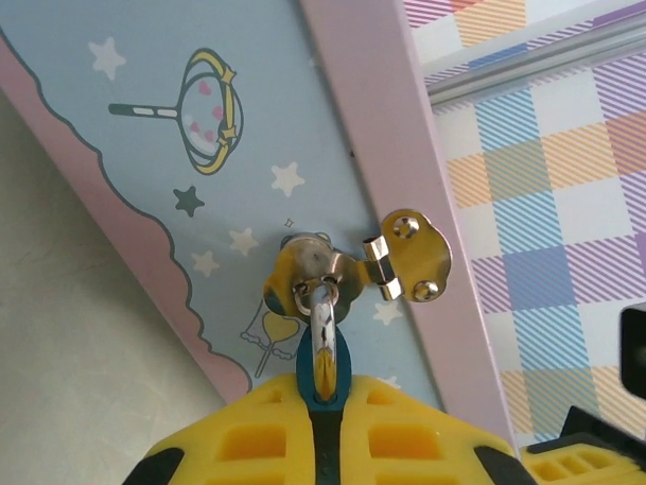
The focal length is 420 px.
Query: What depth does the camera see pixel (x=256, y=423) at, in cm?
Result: 7.0
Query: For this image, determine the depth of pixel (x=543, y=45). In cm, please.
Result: 63.8
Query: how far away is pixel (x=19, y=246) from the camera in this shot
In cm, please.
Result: 10.0
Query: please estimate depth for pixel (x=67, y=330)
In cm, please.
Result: 10.6
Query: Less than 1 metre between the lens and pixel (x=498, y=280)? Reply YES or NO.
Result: YES
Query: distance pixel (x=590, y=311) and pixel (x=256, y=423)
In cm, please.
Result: 65.0
